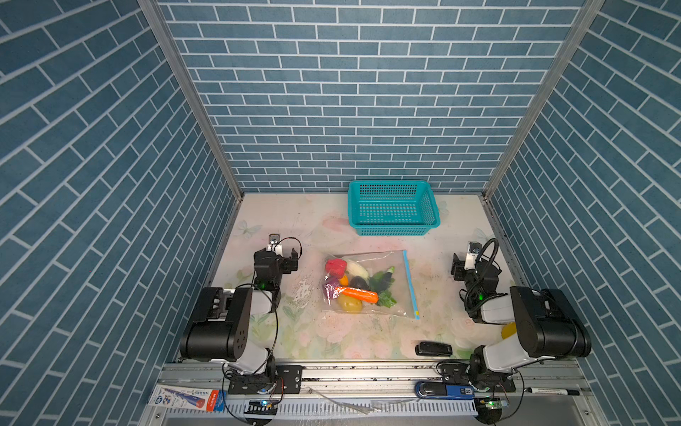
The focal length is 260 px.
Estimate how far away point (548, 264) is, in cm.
88.9
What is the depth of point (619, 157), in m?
0.646
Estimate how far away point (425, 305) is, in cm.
90.2
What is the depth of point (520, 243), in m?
1.039
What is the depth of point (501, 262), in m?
1.021
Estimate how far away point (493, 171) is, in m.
1.184
